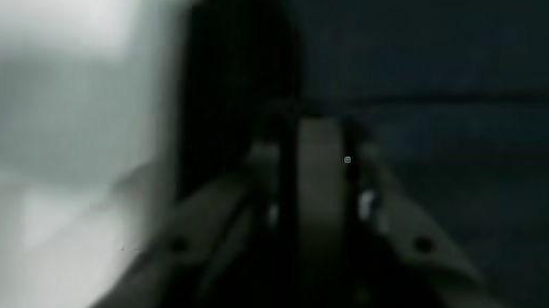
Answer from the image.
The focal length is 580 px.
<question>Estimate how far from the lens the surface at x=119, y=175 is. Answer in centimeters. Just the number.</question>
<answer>17.4</answer>
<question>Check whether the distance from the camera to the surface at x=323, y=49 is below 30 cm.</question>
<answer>Yes.</answer>
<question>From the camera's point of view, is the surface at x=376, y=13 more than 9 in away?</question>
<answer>No.</answer>
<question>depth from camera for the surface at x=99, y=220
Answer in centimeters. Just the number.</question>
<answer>17.7</answer>
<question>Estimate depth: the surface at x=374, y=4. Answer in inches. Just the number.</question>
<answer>6.0</answer>
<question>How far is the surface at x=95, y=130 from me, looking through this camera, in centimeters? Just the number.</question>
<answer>17.2</answer>
